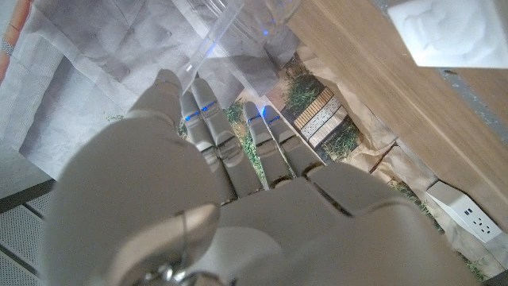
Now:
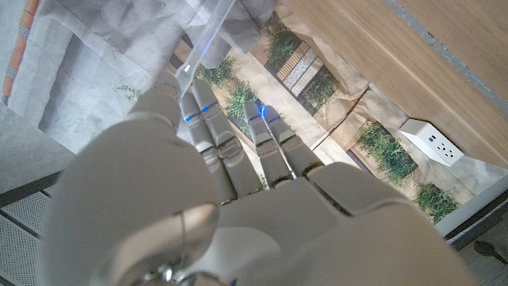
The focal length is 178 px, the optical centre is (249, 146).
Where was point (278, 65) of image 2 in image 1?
[296, 112]
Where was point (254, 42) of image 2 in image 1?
[271, 85]
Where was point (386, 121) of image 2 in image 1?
[412, 182]
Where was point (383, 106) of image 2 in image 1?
[411, 165]
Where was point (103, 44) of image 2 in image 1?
[98, 71]
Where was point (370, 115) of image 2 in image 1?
[395, 174]
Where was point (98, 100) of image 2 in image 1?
[88, 128]
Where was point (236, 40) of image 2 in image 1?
[251, 80]
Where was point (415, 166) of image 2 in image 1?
[441, 231]
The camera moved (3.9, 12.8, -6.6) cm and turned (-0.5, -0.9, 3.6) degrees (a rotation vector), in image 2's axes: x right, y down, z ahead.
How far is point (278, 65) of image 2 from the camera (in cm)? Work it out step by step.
In image 1: (296, 112)
Lens distortion: small, but non-square pixels can throw off triangulation
Depth ≈ 52.8 cm
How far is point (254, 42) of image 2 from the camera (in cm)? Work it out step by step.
In image 1: (271, 85)
Lens distortion: small, but non-square pixels can throw off triangulation
Depth ≈ 51.8 cm
